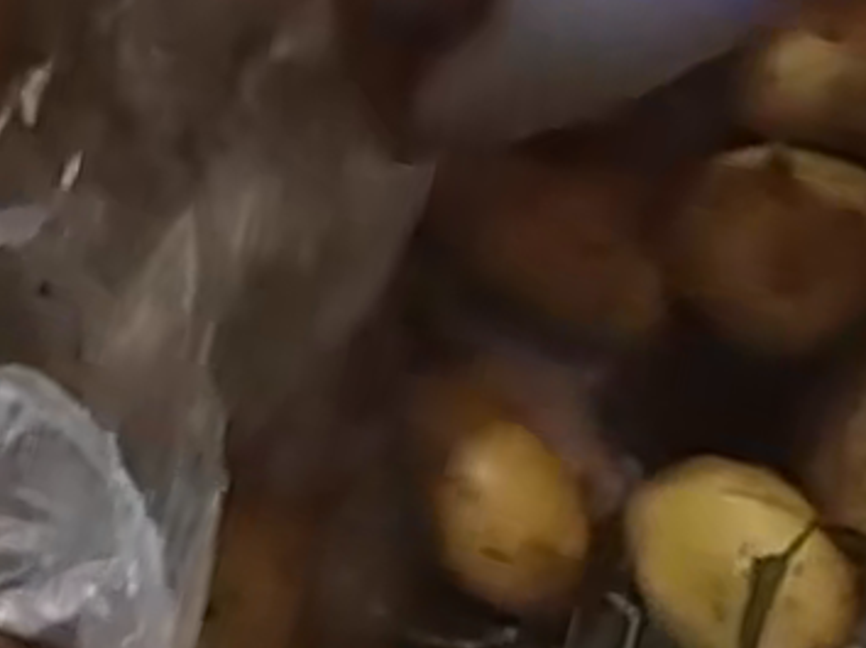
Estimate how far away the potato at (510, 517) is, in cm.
49.3
